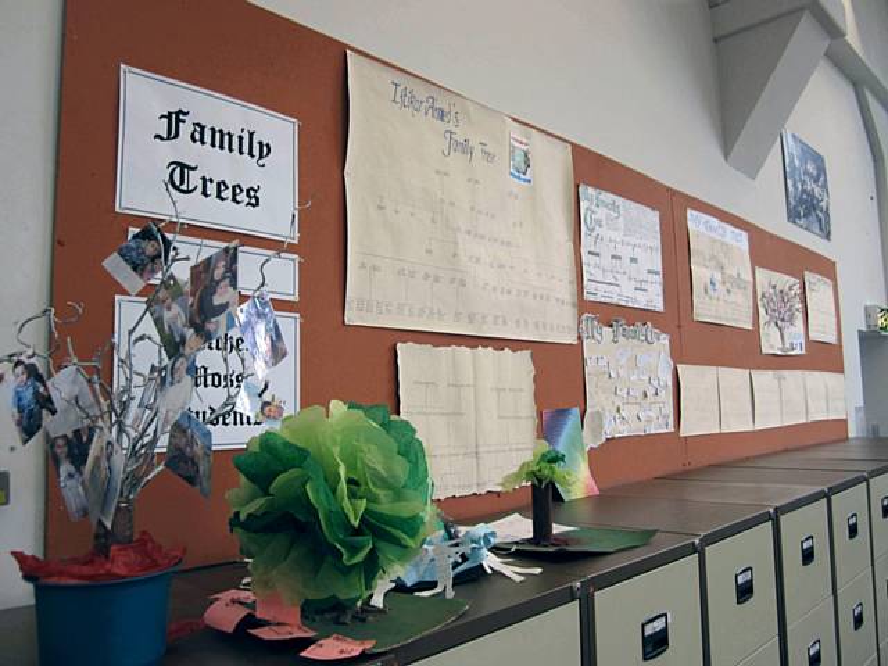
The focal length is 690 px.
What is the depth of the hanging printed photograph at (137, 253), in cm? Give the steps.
Edges: (115, 281), (167, 235)
Actual size ~ 7.0 cm
Size in pixels = sqrt((167 - 115)**2 + (281 - 235)**2) = 69 px
Depth = focal length * actual size / size in pixels = 690 * 7.0 / 69 = 70.0 cm
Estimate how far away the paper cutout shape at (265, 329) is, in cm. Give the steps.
Edges: (251, 295), (273, 367)
Actual size ~ 9.2 cm
Size in pixels = sqrt((273 - 251)**2 + (367 - 295)**2) = 75 px
Depth = focal length * actual size / size in pixels = 690 * 9.2 / 75 = 84.6 cm
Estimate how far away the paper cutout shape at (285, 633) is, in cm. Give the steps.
Edges: (248, 632), (314, 632)
Actual size ~ 6.6 cm
Size in pixels = 314 - 248 = 66 px
Depth = focal length * actual size / size in pixels = 690 * 6.6 / 66 = 69.0 cm
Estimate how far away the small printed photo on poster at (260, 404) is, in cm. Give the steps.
Edges: (236, 394), (285, 410)
Actual size ~ 8.2 cm
Size in pixels = sqrt((285 - 236)**2 + (410 - 394)**2) = 52 px
Depth = focal length * actual size / size in pixels = 690 * 8.2 / 52 = 108.8 cm
